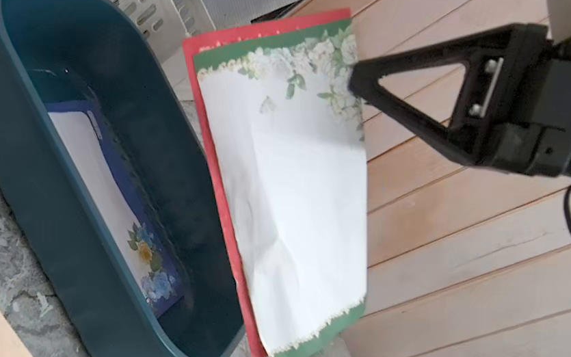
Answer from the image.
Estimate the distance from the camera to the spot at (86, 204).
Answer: ~21.2cm
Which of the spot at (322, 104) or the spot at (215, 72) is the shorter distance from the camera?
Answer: The spot at (215, 72)
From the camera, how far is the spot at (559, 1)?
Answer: ~27.9cm
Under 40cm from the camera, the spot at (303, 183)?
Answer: Yes
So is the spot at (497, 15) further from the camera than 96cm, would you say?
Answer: No
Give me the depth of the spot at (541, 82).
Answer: ~25.6cm
